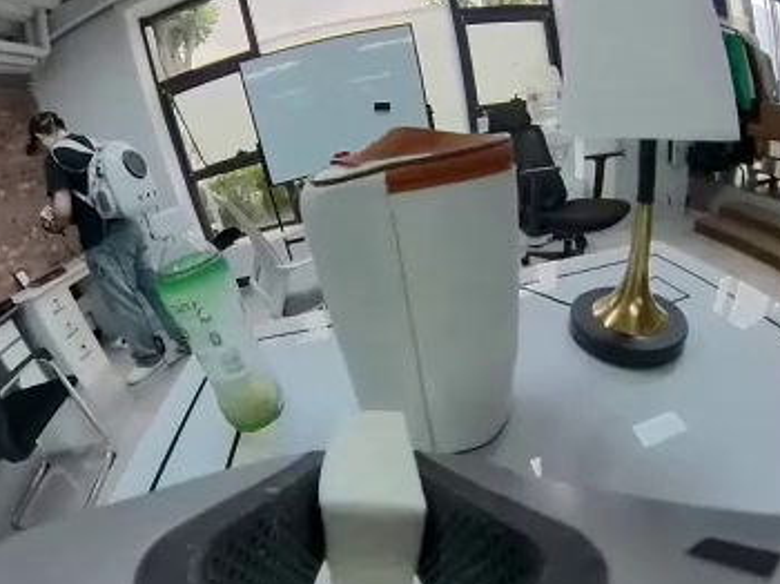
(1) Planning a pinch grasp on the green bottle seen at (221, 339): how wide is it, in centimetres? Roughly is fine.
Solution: 5 cm
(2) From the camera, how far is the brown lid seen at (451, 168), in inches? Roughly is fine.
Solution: 6 in
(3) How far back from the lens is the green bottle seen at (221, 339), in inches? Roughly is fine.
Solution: 11 in
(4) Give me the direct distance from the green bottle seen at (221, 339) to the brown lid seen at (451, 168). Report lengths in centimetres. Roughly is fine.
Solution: 22 cm
